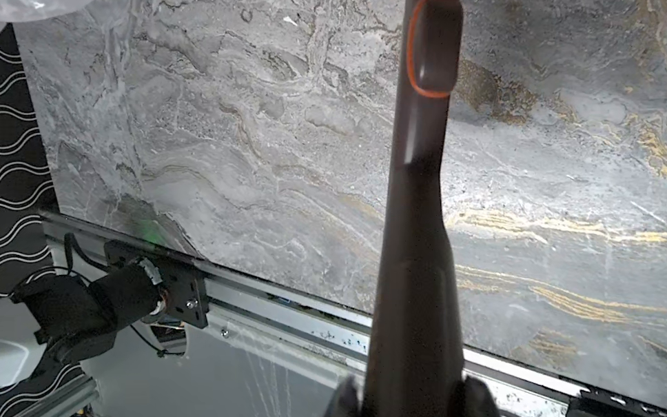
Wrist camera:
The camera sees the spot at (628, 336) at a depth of 282mm.
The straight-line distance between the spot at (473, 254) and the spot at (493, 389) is 106mm.
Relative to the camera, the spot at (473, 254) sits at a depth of 338mm.
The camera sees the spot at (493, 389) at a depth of 366mm.
